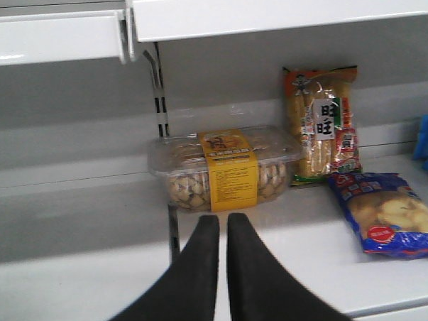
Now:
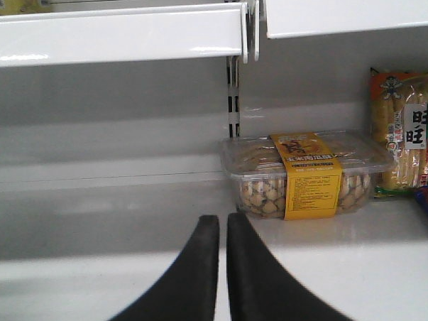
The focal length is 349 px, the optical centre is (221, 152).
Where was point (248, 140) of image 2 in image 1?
[176, 139]
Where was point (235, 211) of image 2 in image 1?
[165, 207]
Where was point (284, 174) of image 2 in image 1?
[206, 168]
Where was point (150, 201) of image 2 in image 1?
[81, 205]
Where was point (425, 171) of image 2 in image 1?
[336, 159]
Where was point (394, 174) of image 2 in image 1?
[309, 163]
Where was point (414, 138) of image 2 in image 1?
[324, 130]
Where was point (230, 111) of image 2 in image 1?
[158, 112]
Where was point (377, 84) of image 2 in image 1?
[289, 82]
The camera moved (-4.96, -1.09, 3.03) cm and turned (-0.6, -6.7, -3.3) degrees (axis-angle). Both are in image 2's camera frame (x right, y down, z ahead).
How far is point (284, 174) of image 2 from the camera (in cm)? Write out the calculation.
In image 1: (206, 168)
Lens distortion: small
With the camera's turn undone = (206, 168) rotated by (0.6, 6.7, 3.3) degrees = (246, 165)
Parallax in x = 246 - 284 = -38 px
Pixels from centre = 246 - 221 = 25 px
Depth = (focal length * move right - pixels from centre * move ahead) / parallax = (349 * (-4.96) - 25 * 3.03) / (-38) = (-1731.04 - 75.75) / (-38) = -1806.79 / (-38) = 47.5 cm
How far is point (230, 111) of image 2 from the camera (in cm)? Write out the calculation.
In image 1: (158, 112)
Lens distortion: small
With the camera's turn undone = (158, 112) rotated by (0.6, 6.7, 3.3) degrees = (202, 107)
Parallax in x = 202 - 230 = -28 px
Pixels from centre = 202 - 221 = -19 px
Depth = (focal length * move right - pixels from centre * move ahead) / parallax = (349 * (-4.96) - (-19) * 3.03) / (-28) = (-1731.04 - (-57.57)) / (-28) = -1673.47 / (-28) = 59.8 cm
